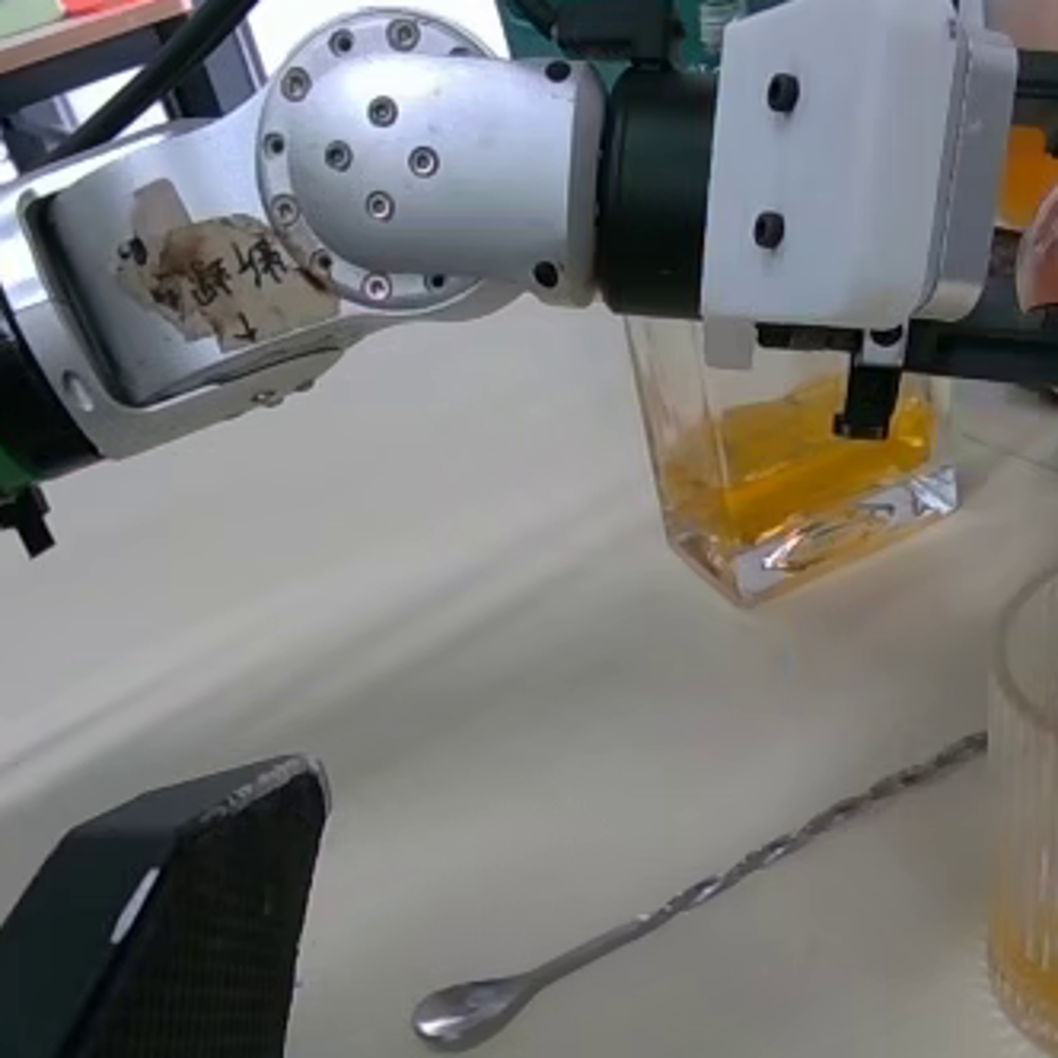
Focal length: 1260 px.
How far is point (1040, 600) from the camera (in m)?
0.235
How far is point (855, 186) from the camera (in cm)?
20.5
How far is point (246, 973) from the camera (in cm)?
8.3
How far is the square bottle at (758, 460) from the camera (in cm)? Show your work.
Physical size ≈ 9.6 cm
Edge pixels: (650, 468), (942, 449)
Apparent size = √((942 - 650)² + (468 - 449)²) = 293 px
Distance = focal length · physical size / apparent size = 1260 · 9.6 / 293 = 41.3 cm
